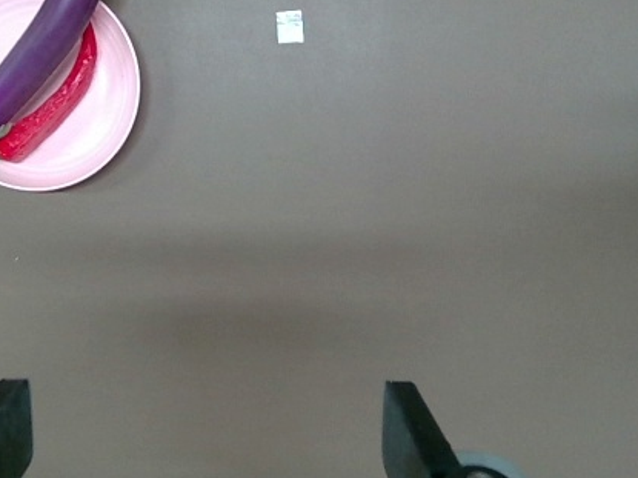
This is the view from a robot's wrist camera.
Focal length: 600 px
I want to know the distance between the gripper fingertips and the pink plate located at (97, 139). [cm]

Approximately 43.7 cm.

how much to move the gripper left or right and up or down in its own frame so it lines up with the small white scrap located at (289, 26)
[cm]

It's 4.9 cm to the right and 16.0 cm up.

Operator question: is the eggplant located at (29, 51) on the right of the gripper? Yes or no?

No.

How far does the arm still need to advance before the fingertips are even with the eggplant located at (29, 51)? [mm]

358 mm in the pointing direction.

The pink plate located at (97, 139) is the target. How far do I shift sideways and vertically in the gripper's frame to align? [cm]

To line the gripper up with the pink plate located at (97, 139) in its own frame, it should move 13.4 cm to the left and 5.4 cm up.

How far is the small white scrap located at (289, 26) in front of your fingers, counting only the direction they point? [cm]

Approx. 41.7 cm.

